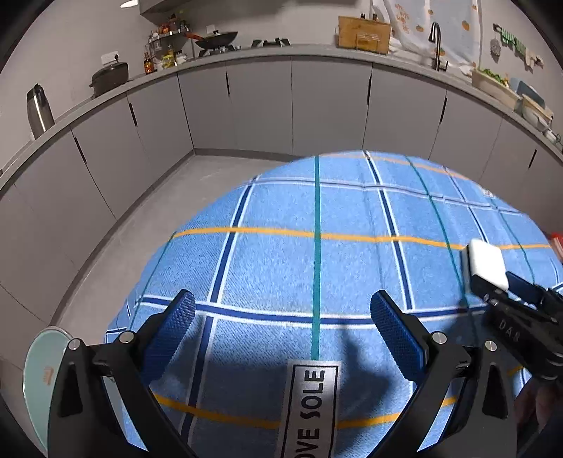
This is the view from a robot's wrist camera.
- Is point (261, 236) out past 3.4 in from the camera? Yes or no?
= yes
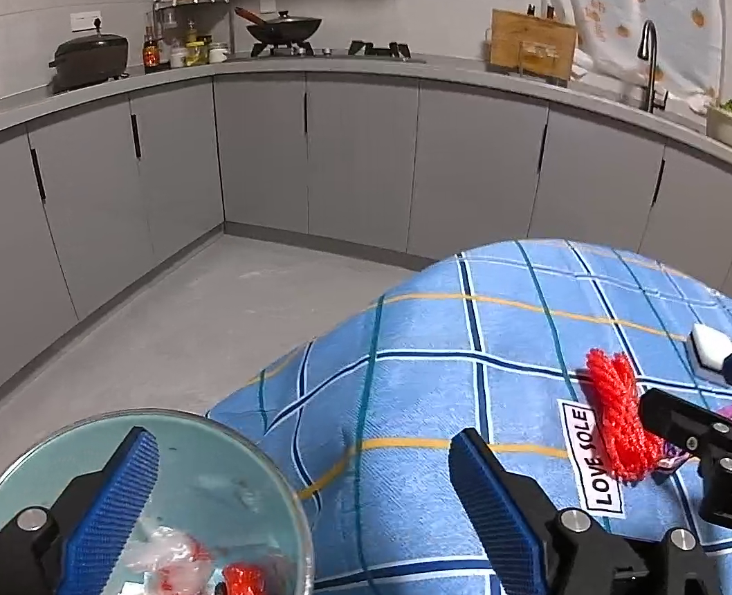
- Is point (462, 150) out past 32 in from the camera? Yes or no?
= yes
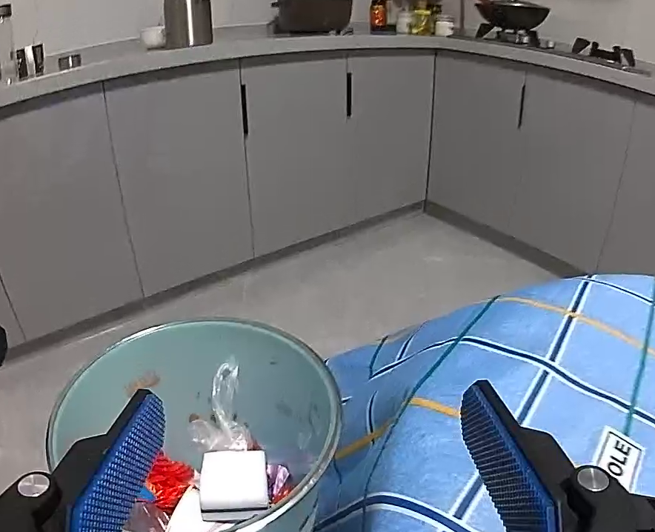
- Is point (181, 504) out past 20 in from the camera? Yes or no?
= no
